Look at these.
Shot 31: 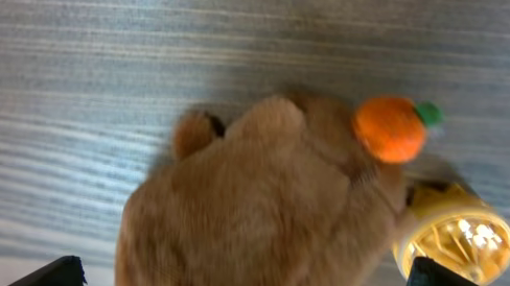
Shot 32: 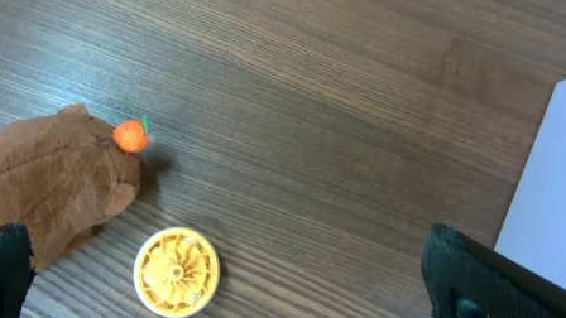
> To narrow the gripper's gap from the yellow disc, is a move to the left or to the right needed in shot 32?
Left
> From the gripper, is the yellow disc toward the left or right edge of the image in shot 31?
Right
